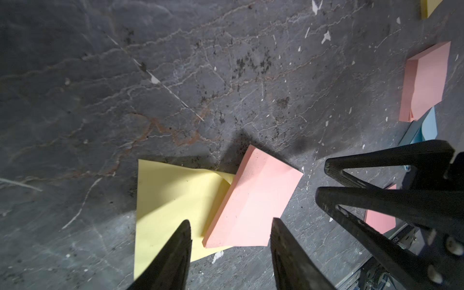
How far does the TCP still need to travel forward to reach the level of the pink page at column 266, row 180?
37 mm
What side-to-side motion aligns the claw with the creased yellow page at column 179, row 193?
34 mm to the left
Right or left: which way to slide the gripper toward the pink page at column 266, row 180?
right
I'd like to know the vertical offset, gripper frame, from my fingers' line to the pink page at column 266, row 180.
3 mm up
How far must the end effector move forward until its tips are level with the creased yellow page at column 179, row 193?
18 mm
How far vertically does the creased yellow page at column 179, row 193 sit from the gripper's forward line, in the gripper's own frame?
9 mm up
